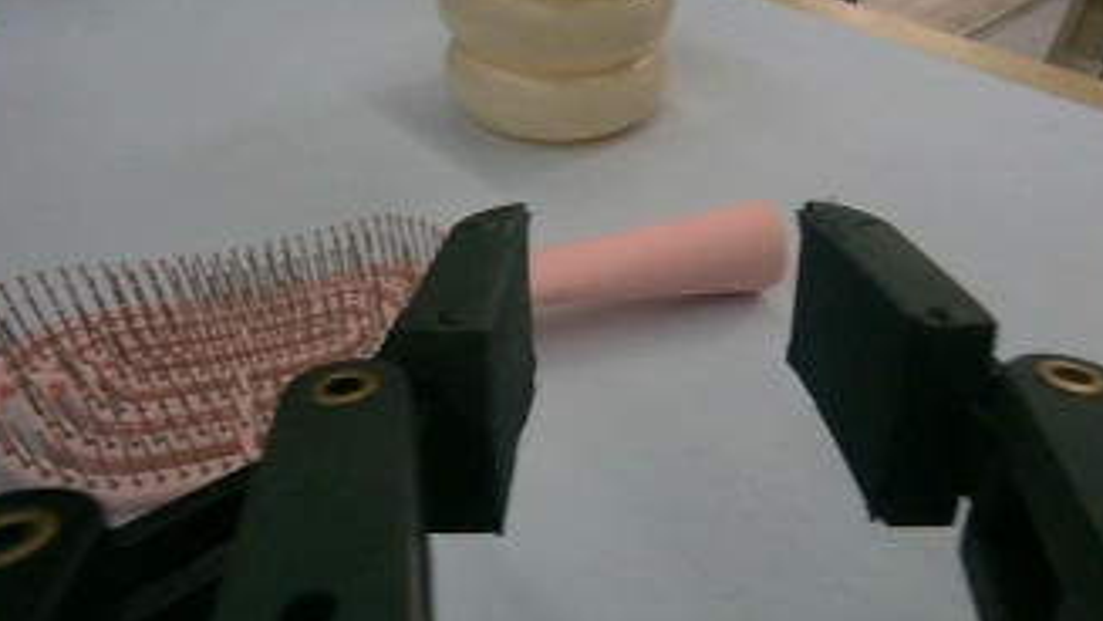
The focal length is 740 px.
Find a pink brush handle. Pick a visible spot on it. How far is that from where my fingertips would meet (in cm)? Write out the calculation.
Where the fingertips would meet: pixel (670, 322), depth ~ 11.2 cm
Pink brush handle: pixel (716, 254), depth ~ 23.3 cm
Ahead = object depth - fingertip depth = 23.3 - 11.2 = 12.1 cm
Right of the fingertips ~ 2.4 cm
Down from the fingertips ~ -1.4 cm
Distance = sqrt(ahead**2 + right**2 + down**2) = sqrt(12.1**2 + 2.4**2 + (-1.4)**2) = 12.4 cm
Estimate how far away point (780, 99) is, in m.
0.370
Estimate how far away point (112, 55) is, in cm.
37.0
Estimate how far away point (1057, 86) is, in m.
0.428
